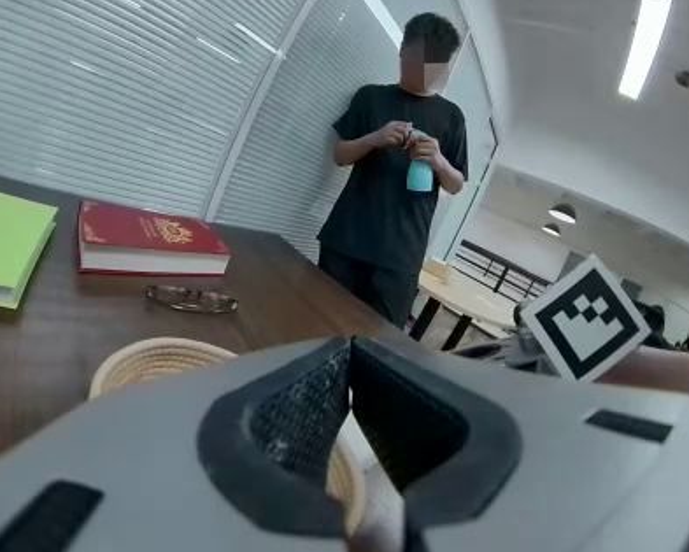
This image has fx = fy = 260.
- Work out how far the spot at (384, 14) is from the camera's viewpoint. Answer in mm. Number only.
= 770
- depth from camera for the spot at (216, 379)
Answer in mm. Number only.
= 79
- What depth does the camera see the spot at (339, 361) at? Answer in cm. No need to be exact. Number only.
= 10
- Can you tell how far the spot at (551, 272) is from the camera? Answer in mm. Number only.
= 4106
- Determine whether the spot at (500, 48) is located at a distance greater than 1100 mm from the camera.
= Yep
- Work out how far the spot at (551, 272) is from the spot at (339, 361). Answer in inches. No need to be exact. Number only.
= 215
